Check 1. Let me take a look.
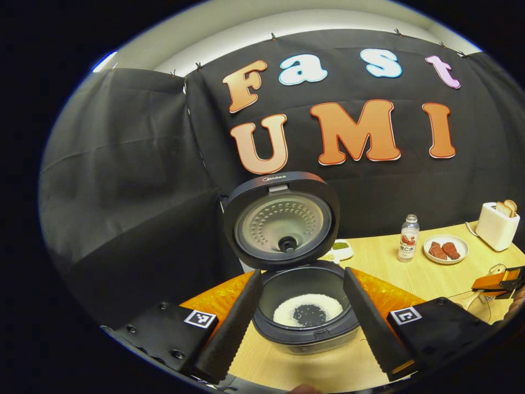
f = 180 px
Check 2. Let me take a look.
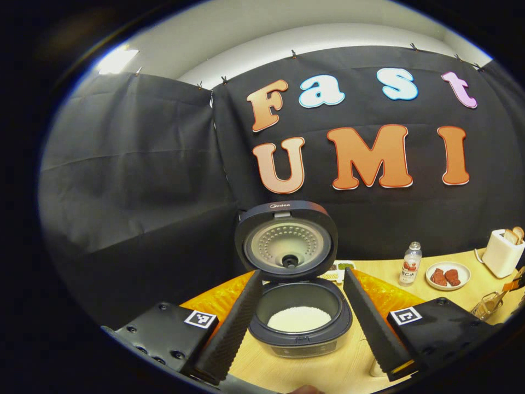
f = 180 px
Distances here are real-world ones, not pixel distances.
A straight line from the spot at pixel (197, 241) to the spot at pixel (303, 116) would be 35.7 inches long.
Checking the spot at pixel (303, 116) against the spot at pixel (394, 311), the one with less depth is the spot at pixel (394, 311).
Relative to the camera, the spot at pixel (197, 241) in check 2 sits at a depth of 34.1 inches.
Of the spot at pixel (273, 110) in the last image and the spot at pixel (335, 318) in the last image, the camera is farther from the spot at pixel (273, 110) in the last image.
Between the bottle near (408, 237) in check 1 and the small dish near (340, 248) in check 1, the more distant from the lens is the small dish.
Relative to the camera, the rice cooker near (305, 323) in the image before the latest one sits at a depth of 11.4 inches.
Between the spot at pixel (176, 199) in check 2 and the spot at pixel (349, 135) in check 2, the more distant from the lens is the spot at pixel (176, 199) in check 2.
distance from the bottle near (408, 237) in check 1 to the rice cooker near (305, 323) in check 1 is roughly 17.2 inches
